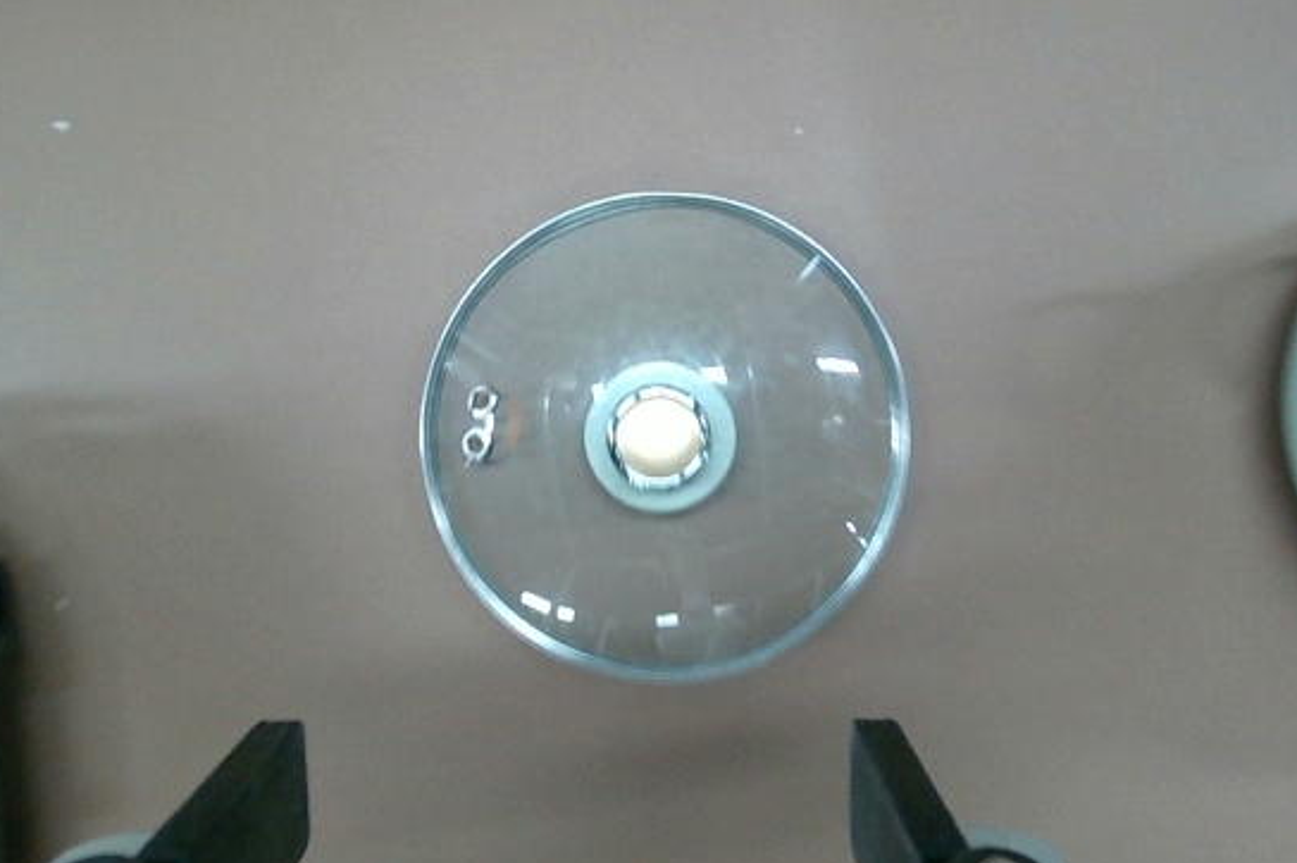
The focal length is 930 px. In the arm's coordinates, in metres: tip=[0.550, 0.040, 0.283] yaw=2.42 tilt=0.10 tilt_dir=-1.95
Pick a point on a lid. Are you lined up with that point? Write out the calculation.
Lid: at (666, 406)
Spot straight below the gripper: (641, 523)
Error right in the image ≈ 0.014 m
Error up in the image ≈ 0.058 m
Image right, in the arm's axes = (cos(yaw), sin(yaw)) = (cos(2.42), sin(2.42)) = (-0.751, 0.661)
Image up, in the arm's axes = (-sin(yaw), cos(yaw)) = (-0.661, -0.751)
Move = error right × image right + error up × image up = 0.014 × (-0.751, 0.661) + 0.058 × (-0.661, -0.751) = (-0.049, -0.034) m
Goal = tip + move = (0.550, 0.040) + (-0.049, -0.034) = (0.501, 0.006) m
Length of the move = √((-0.049)² + (-0.034)²) = 0.060 m
Lined up (within 0.02 m)? 0.060 ≥ 0.02, so no
